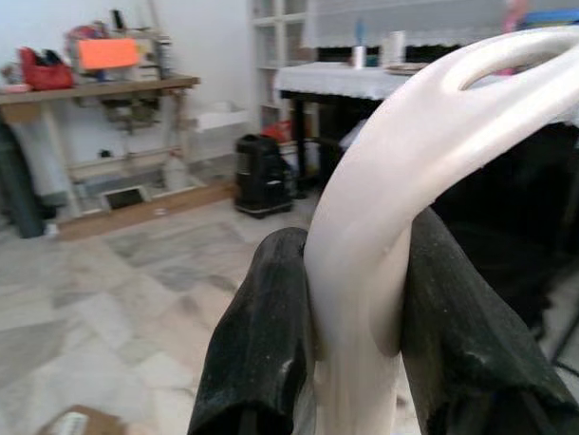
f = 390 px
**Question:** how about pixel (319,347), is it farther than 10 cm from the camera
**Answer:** No.

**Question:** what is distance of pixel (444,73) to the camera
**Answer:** 6.6 cm.

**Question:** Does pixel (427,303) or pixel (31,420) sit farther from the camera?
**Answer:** Pixel (31,420).

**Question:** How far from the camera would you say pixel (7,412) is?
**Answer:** 97.7 cm.

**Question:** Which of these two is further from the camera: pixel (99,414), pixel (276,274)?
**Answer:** Pixel (99,414).

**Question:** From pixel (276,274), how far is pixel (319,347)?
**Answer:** 2.0 cm.

